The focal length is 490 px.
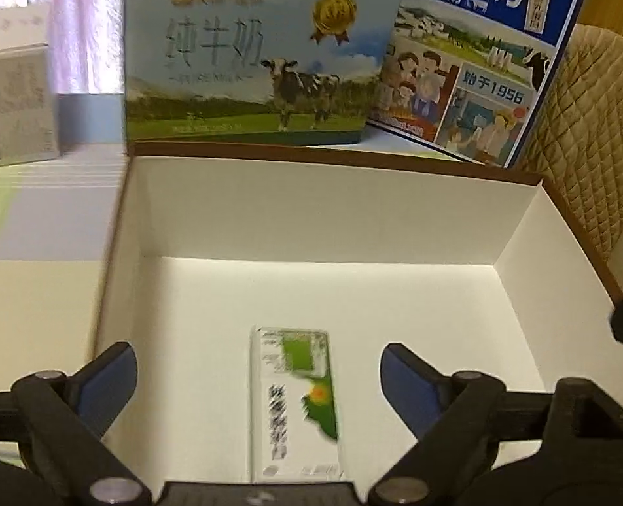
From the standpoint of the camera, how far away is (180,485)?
0.06m

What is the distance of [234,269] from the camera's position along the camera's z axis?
0.40 meters

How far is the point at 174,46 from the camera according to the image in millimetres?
407

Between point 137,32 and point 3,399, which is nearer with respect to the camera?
point 3,399

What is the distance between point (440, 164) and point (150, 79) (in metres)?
0.27

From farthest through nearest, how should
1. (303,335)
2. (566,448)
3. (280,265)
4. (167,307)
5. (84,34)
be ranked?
(84,34), (280,265), (167,307), (303,335), (566,448)

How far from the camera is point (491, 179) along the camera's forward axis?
38.6cm

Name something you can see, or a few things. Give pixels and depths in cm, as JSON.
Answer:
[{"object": "small green-and-white milk carton", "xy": [295, 402], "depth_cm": 30.0}, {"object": "light-blue milk case", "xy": [254, 52], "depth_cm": 44.1}, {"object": "big open white box", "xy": [523, 235], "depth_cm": 42.5}, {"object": "dark-blue milk case", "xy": [477, 39], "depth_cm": 49.5}]

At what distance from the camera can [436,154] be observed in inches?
23.61

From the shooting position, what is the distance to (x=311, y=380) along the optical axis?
0.31 meters

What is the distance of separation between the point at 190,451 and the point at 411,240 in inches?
9.94

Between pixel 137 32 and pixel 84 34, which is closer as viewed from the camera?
pixel 137 32

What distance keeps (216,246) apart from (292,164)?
0.10 m

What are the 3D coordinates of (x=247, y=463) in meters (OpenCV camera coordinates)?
(-0.039, 0.136, 0.292)

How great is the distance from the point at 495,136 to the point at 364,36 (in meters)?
0.21

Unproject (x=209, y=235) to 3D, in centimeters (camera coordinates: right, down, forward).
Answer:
(-8.1, -1.4, 38.5)

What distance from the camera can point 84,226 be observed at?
1.327 ft

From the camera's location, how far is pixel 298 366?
0.32 meters
